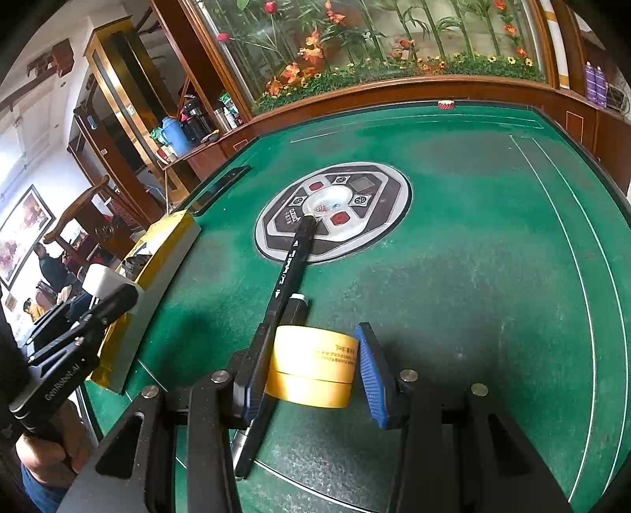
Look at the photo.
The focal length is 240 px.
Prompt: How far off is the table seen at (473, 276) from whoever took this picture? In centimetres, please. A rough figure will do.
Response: Close to 15 cm.

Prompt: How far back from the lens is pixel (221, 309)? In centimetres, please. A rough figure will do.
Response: 22 cm from the camera.

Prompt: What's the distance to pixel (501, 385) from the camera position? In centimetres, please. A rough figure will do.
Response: Maybe 10 cm.

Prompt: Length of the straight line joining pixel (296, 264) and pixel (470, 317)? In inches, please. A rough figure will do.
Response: Around 6 in, point to point.

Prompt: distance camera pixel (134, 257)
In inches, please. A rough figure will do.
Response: 11 in or so.

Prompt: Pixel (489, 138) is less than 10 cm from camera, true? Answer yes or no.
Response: No

